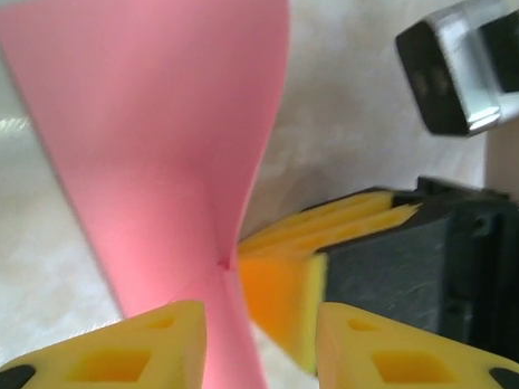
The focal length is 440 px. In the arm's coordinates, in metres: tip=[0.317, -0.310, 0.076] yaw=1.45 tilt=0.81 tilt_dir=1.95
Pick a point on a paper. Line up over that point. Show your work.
Paper: pixel (154, 113)
Where the gripper would land: (134, 256)
Error right in the picture: about 0.007 m
Error up in the picture: about 0.044 m
Picture right, in the arm's axes = (cos(yaw), sin(yaw)) = (cos(1.45), sin(1.45)) = (0.121, 0.993)
Picture up, in the arm's axes = (-sin(yaw), cos(yaw)) = (-0.993, 0.121)
Move = error right * picture right + error up * picture up = 0.007 * (0.121, 0.993) + 0.044 * (-0.993, 0.121) = (-0.043, 0.012) m
Goal = tip + move = (0.317, -0.310) + (-0.043, 0.012) = (0.274, -0.298) m
Distance to move = sqrt((-0.043)^2 + 0.012^2) = 0.045 m
Lined up before moving (within 0.02 m)? 0.045 >= 0.02, so no
